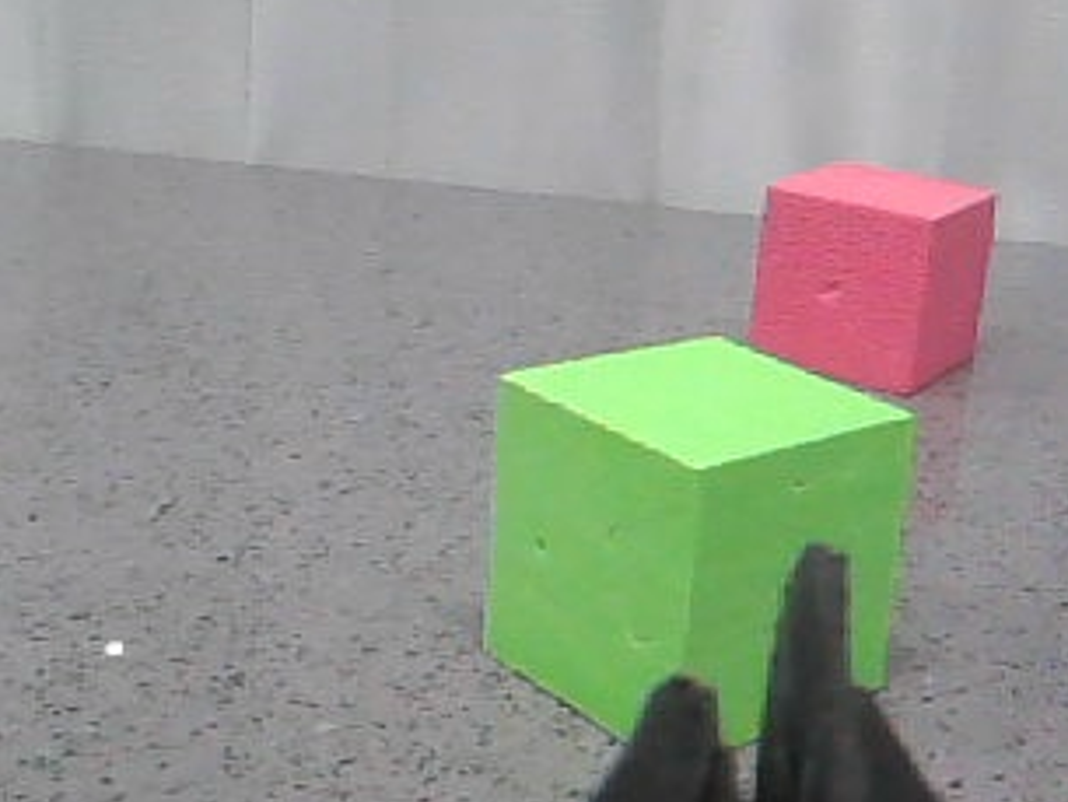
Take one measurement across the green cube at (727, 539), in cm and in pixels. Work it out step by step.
Real span ≈ 8.2 cm
Endpoints: (495, 527), (901, 548)
Span in pixels = √((901 - 495)² + (548 - 527)²) = 407 px
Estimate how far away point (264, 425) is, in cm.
47.1
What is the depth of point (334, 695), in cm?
33.6
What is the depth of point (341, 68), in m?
0.768
